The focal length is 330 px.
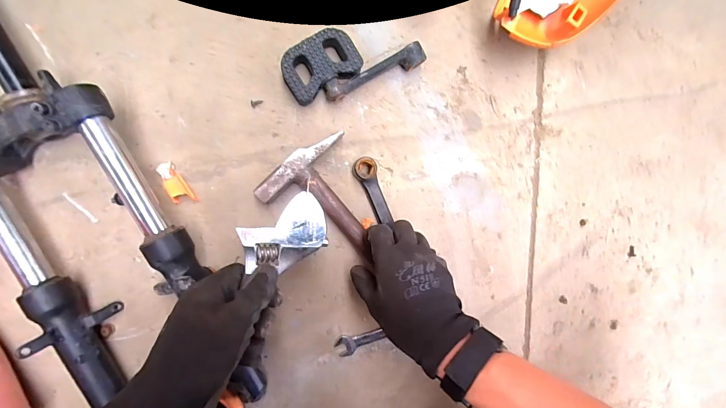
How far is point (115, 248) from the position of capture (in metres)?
0.377

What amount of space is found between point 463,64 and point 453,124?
7.7 centimetres

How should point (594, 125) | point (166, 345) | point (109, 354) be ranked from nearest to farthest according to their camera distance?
point (166, 345), point (109, 354), point (594, 125)

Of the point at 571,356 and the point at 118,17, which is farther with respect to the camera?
the point at 571,356

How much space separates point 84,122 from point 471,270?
1.475ft

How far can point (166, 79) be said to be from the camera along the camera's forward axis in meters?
0.377

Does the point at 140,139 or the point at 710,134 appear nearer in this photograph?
the point at 140,139

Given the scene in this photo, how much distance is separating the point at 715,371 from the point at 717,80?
431 millimetres

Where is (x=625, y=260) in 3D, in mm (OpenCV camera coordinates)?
(371, 80, 467)

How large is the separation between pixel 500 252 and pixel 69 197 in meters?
0.519

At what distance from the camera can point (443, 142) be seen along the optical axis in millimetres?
419

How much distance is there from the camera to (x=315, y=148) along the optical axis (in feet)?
1.230

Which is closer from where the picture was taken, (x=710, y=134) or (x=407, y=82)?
(x=407, y=82)

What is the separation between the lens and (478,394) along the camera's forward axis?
25.8cm

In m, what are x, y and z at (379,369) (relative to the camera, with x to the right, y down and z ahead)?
(0.021, 0.211, 0.421)

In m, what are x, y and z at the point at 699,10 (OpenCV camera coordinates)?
(0.472, -0.271, 0.464)

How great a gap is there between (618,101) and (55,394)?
783 millimetres

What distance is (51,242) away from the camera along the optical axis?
14.81 inches

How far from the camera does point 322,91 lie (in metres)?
0.395

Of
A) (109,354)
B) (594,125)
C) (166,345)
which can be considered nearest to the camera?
(166,345)

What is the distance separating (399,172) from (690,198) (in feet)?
1.402

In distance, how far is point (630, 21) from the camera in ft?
1.483

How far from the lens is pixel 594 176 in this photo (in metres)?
0.453
